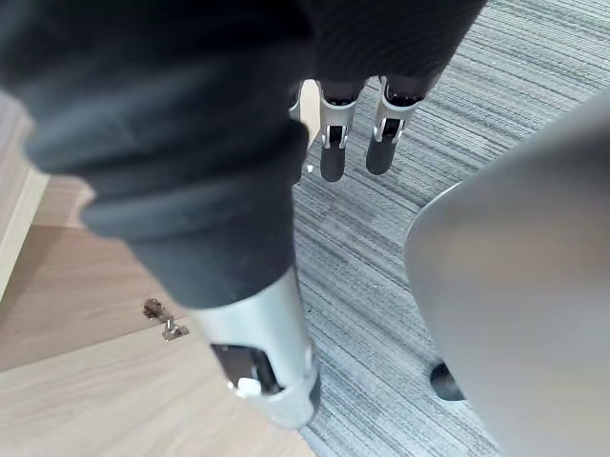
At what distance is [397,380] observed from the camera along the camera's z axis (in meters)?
0.580

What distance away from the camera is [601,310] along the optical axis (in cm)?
10.7

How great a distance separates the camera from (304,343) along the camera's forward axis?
7.5 centimetres

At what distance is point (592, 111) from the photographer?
0.109 meters

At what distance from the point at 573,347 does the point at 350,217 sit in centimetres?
51.9

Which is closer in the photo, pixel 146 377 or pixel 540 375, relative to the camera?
pixel 540 375

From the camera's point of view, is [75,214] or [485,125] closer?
[485,125]

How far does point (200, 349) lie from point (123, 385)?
6.66 inches

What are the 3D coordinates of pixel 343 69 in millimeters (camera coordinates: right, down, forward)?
(12, -44, 75)

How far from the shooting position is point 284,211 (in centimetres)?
6.7

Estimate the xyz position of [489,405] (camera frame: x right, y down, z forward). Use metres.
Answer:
(0.094, 0.080, 0.139)

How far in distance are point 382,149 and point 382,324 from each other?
503 millimetres

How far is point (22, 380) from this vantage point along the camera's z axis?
1.156 feet

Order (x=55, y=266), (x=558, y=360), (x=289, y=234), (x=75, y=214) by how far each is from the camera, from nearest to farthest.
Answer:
(x=289, y=234) → (x=558, y=360) → (x=55, y=266) → (x=75, y=214)

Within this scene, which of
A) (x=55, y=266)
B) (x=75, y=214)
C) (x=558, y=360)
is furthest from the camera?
(x=75, y=214)

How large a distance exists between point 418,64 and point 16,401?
49.8 centimetres

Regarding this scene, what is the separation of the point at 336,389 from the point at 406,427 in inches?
5.86

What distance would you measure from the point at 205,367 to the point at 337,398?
0.948 ft

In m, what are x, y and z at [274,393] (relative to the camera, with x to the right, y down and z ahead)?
(-0.006, 0.043, 0.081)

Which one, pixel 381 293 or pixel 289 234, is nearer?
pixel 289 234

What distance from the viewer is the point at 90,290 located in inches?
20.89

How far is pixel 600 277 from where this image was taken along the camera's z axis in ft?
0.351

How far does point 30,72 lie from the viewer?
0.043m
